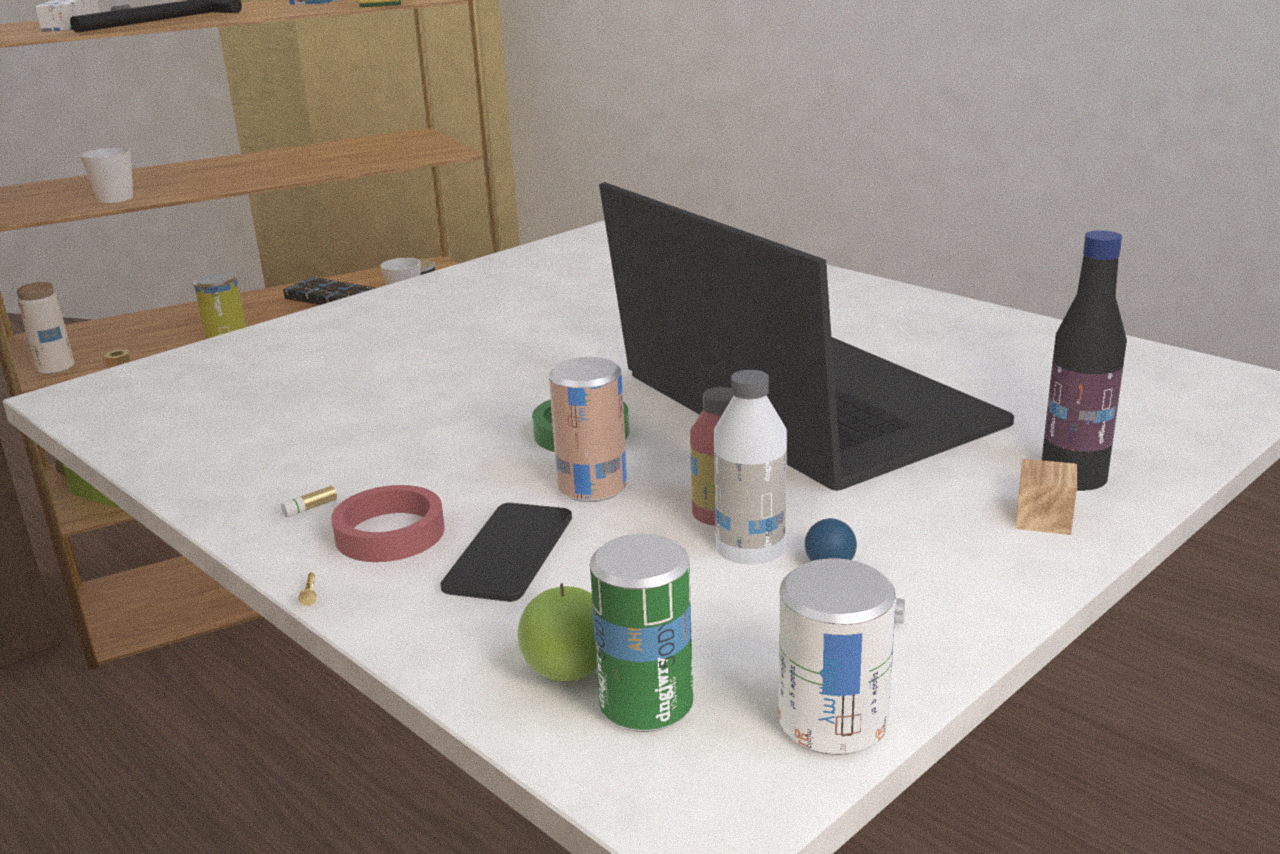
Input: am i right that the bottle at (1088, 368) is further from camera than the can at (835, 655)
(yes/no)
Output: Yes
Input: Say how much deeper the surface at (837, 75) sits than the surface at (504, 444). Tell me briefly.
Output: About 68.2 inches further away.
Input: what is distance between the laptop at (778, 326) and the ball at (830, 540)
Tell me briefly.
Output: Best guess: 8.7 inches.
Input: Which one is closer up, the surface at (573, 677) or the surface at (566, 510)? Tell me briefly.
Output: The surface at (573, 677) is closer.
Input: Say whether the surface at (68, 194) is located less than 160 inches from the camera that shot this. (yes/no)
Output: Yes
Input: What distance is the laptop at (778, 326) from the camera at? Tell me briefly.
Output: Its depth is about 43.2 inches.
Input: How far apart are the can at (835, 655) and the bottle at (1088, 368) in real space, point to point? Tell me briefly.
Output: Somewhere around 17.5 inches.
